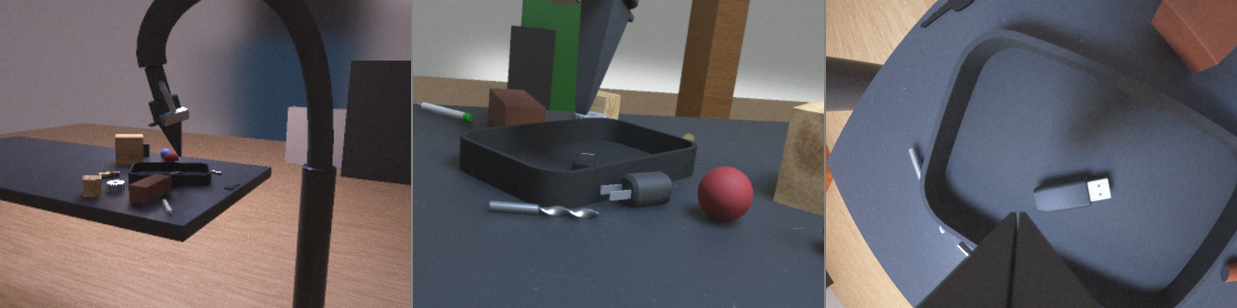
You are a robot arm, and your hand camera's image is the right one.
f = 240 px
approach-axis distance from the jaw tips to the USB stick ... 3.3 cm.
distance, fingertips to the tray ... 6.7 cm.
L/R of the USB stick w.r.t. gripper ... Right.
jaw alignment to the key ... 5.0 cm left / 12.8 cm up.
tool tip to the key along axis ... 7.3 cm.
